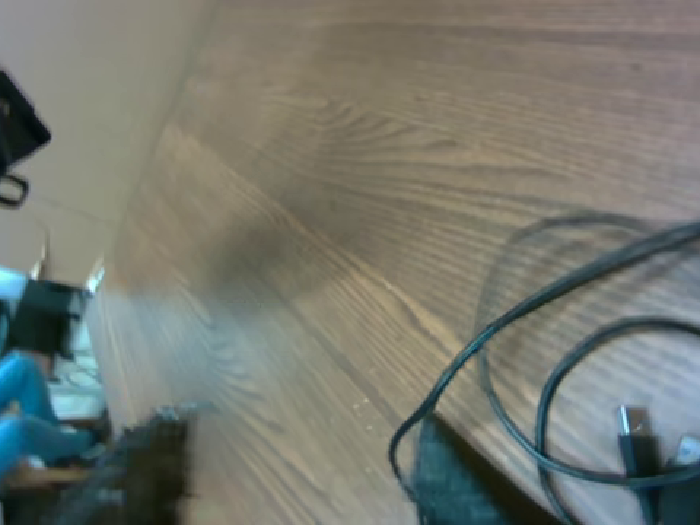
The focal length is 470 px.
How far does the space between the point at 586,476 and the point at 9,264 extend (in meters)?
0.914

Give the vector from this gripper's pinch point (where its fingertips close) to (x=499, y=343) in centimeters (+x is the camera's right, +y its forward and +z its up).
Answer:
(10.1, 20.8, -1.6)

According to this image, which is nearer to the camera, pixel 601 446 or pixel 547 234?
pixel 601 446

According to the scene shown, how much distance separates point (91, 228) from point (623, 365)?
34.49 inches

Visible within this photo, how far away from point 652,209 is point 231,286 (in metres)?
0.413

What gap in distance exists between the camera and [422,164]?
0.387 meters

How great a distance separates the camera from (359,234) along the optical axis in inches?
16.38

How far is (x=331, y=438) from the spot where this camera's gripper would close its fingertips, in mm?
300

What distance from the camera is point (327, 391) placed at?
39.3cm

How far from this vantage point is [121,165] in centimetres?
84.4

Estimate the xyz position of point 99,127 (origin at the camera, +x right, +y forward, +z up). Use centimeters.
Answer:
(-44.3, 79.8, 23.9)

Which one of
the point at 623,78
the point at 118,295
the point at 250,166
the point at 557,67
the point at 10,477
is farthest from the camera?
the point at 10,477

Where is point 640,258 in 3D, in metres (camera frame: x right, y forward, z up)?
(0.153, 0.262, 0.002)

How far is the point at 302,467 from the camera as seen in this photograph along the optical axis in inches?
15.29

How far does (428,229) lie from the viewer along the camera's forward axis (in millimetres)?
365

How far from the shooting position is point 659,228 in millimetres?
260

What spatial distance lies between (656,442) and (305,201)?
0.347m

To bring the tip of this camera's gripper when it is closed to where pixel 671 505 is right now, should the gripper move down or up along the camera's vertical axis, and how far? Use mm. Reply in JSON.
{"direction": "down", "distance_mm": 74}

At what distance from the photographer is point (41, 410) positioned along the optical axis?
1862mm

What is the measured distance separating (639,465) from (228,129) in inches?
23.54

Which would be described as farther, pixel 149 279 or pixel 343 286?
pixel 149 279

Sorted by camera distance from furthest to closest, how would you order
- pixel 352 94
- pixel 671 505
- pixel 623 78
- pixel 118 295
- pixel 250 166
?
pixel 118 295 → pixel 250 166 → pixel 352 94 → pixel 623 78 → pixel 671 505

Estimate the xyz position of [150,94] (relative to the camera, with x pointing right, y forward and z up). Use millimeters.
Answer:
(-362, 828, 307)

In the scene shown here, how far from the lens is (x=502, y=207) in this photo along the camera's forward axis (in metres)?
0.327

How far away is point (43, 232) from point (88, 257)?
9.2cm

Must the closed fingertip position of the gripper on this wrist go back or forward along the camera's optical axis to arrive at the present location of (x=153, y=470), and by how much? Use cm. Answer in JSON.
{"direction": "back", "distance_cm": 2.7}

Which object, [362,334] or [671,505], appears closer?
[671,505]
